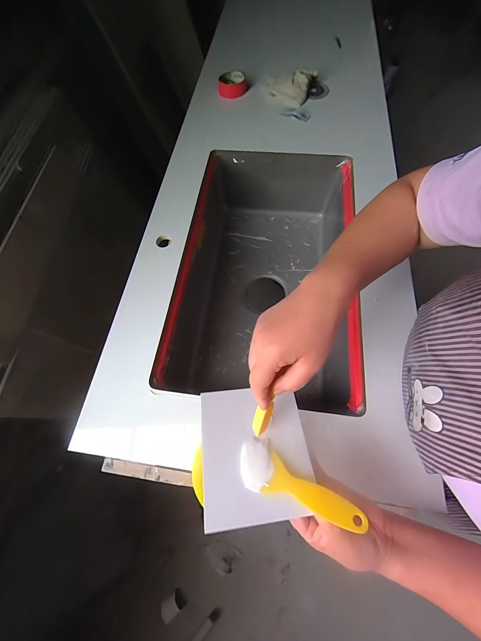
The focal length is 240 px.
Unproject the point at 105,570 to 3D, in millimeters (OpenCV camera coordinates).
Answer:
(-506, 938, 909)

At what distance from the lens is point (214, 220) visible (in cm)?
79.3

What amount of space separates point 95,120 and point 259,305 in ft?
3.91

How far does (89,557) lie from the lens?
2.935 feet

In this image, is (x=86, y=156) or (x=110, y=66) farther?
(x=110, y=66)

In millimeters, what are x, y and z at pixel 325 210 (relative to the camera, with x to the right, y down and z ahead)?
(283, -366, 808)

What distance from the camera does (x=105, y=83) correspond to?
97.7 cm

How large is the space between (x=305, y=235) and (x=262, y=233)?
143mm

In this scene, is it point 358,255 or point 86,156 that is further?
point 86,156

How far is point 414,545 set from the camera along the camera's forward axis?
0.901ft

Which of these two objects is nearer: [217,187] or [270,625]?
[217,187]

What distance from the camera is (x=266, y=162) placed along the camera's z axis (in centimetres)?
67.5

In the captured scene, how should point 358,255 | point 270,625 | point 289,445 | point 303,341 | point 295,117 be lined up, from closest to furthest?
1. point 303,341
2. point 358,255
3. point 289,445
4. point 295,117
5. point 270,625

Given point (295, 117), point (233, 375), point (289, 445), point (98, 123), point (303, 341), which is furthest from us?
point (98, 123)

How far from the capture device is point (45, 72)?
3.284 ft

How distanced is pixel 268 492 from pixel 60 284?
0.75 meters

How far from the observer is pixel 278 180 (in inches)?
28.58

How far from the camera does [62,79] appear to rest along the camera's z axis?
1015 millimetres

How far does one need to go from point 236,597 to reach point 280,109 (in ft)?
5.48

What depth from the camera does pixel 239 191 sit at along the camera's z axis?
76.3 centimetres

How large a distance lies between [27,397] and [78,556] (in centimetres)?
74.0

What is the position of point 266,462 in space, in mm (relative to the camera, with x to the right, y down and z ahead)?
(32, 173, 296)

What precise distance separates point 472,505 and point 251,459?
0.705 ft
